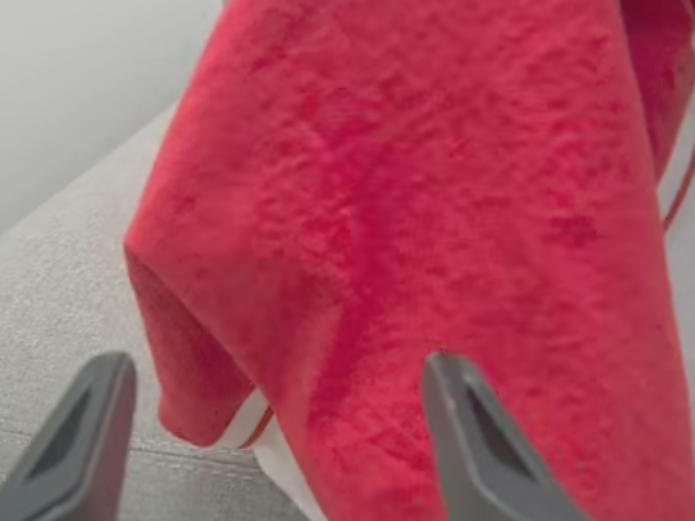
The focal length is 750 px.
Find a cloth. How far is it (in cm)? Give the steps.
Pixel: (434, 143)
Edges: (126, 257), (666, 267)
Size in pixels = √((666 − 126)² + (267 − 257)²) = 540 px
Physical size ≈ 11.7 cm
Depth = focal length × physical size ÷ size in pixels = 750 × 11.7 ÷ 540 = 16.2 cm
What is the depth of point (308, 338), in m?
0.182
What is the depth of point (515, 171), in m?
0.155
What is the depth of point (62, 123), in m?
0.963
